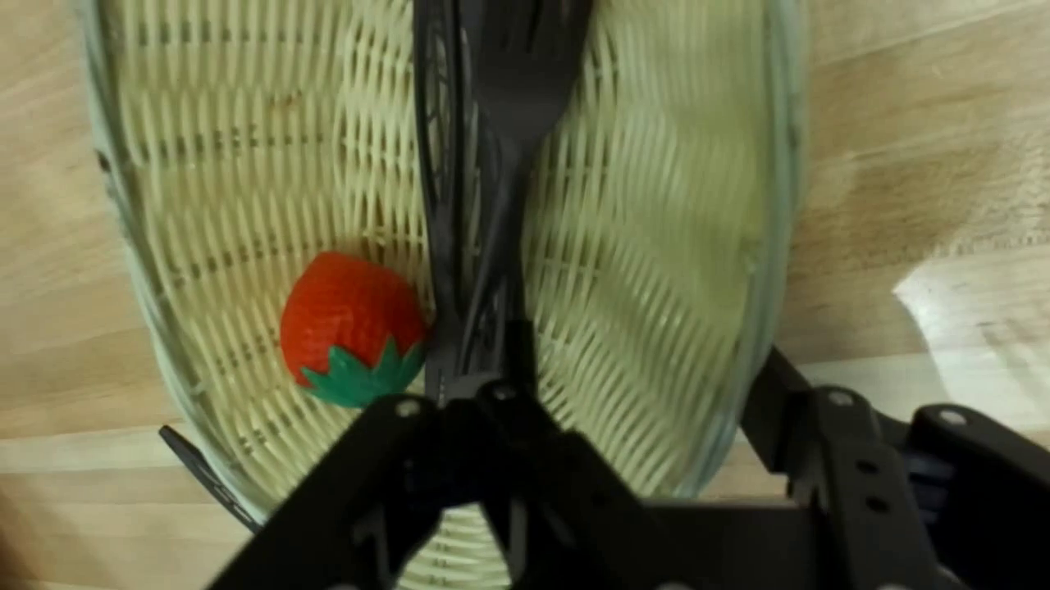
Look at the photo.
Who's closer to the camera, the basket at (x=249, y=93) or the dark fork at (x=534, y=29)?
the dark fork
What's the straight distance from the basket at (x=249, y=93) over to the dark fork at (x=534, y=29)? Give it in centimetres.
8.4 centimetres
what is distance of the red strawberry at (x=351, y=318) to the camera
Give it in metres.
0.163 metres
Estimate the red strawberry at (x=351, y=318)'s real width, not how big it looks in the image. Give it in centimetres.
4.1 centimetres
